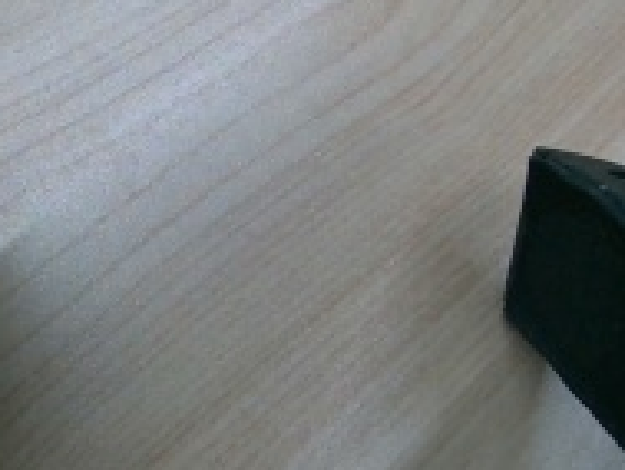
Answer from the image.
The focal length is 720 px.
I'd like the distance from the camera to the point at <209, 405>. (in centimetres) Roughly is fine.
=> It's about 10 cm away.
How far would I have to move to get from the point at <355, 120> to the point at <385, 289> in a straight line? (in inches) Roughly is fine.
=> The distance is about 1 in.
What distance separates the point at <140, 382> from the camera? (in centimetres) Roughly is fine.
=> I'd estimate 10 cm.
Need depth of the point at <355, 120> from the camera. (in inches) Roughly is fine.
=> It's 5 in away.
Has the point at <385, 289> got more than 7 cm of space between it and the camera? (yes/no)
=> yes
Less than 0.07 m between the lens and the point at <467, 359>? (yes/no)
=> no
